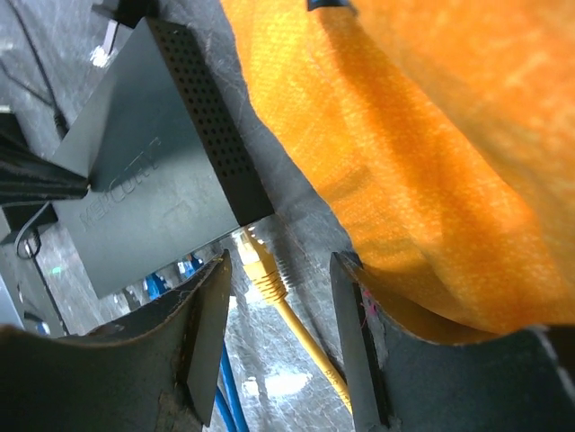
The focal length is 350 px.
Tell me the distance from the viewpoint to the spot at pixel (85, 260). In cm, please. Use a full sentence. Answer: The range from the camera to the spot at pixel (85, 260) is 24.0 centimetres.
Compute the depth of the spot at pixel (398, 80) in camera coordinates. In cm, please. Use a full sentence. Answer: Measured from the camera, the spot at pixel (398, 80) is 8.8 centimetres away.
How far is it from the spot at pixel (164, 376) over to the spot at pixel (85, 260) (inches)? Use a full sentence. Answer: The distance of the spot at pixel (164, 376) from the spot at pixel (85, 260) is about 8.2 inches.
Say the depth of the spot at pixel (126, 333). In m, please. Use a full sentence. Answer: Seen from the camera, the spot at pixel (126, 333) lies at a depth of 0.072 metres.
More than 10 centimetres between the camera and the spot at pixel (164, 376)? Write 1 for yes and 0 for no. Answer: 0
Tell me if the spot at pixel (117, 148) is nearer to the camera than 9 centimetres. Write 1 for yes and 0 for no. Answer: 0
